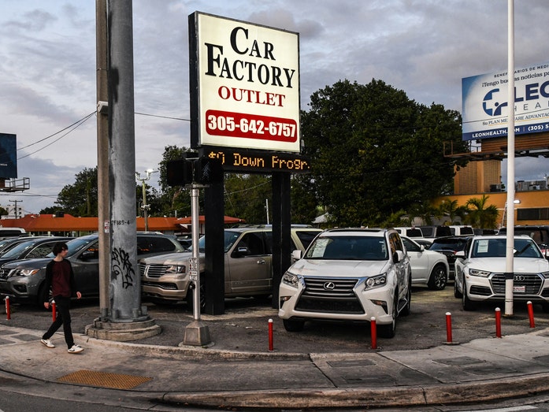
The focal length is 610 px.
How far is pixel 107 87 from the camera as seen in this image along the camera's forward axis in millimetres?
10685

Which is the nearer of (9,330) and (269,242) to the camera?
(9,330)

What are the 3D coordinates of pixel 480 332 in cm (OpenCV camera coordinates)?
(361, 221, 1082)

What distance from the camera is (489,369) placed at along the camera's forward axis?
26.5 ft

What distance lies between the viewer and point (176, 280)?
12.9 m

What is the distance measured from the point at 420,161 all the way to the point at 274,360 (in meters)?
39.5

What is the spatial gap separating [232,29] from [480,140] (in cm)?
3410

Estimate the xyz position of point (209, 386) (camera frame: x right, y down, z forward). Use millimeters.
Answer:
(-796, 2195, 7354)

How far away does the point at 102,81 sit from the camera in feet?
35.6

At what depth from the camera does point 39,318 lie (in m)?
12.7

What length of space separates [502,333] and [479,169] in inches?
1728

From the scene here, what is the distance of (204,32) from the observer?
1207 cm

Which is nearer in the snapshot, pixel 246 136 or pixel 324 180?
pixel 246 136

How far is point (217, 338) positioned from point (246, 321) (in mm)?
1825

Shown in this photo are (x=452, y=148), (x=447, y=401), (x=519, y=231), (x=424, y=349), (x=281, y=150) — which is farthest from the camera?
(x=452, y=148)

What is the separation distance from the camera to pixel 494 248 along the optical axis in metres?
14.5

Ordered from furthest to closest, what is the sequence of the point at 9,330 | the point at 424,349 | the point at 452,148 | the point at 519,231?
the point at 452,148, the point at 519,231, the point at 9,330, the point at 424,349

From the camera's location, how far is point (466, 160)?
45.0 m

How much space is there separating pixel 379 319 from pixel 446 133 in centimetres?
4043

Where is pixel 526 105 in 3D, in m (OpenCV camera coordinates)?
(16.16, -6.43, 39.77)

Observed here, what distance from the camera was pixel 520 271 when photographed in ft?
41.8

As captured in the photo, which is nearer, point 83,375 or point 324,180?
point 83,375

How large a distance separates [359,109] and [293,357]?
131 feet
